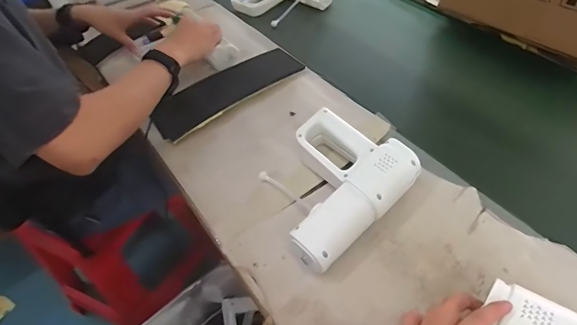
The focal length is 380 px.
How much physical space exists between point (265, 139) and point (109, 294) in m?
0.720

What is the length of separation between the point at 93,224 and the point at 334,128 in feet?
1.850

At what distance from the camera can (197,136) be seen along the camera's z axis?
27.57 inches

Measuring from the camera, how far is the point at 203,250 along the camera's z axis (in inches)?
45.98

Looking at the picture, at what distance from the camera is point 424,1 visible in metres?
0.940

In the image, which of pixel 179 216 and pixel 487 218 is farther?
pixel 179 216

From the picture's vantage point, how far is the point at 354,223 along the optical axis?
497mm

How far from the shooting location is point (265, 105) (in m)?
0.728

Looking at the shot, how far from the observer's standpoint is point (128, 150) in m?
0.788

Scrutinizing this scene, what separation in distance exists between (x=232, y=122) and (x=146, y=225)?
806 mm

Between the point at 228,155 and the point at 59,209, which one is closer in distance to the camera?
the point at 228,155

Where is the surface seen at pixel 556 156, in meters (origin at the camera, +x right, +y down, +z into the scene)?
(0.543, -0.012, 0.753)

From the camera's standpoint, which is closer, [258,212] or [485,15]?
[258,212]

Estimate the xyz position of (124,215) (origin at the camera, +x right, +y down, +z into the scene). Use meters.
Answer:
(-0.374, 0.120, 0.896)

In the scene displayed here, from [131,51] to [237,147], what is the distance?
16.57 inches

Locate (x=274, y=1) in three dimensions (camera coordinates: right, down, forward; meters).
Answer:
(-0.038, -0.436, 1.019)

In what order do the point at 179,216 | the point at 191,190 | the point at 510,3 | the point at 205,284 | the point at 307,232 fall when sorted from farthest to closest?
the point at 179,216 → the point at 205,284 → the point at 510,3 → the point at 191,190 → the point at 307,232

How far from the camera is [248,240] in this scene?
54.8 cm

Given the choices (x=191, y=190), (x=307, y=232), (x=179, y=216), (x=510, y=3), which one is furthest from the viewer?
(x=179, y=216)

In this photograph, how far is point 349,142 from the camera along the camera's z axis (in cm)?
57.4

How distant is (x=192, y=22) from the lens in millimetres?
717

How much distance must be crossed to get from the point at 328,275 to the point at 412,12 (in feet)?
2.384

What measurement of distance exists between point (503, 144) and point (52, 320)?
1473 mm
